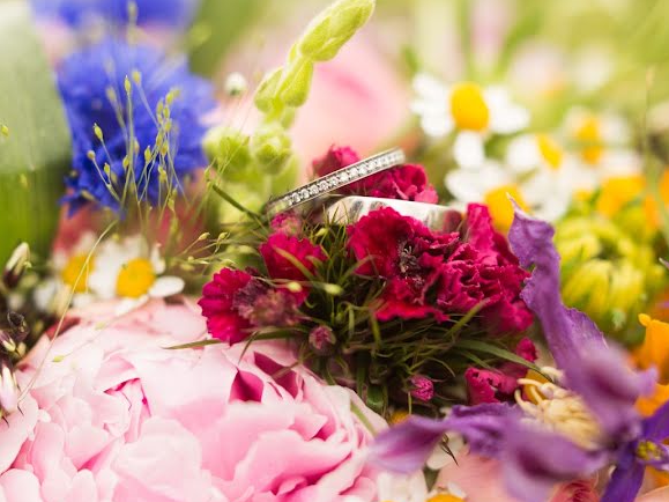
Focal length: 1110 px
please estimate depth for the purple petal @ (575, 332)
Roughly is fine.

About 6 in.

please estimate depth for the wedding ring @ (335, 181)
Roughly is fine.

About 6 in.

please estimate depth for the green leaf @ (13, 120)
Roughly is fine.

About 7 in.

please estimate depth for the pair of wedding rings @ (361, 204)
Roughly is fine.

About 6 in.

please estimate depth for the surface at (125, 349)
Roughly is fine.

About 6 in.

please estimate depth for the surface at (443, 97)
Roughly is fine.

About 7 in.

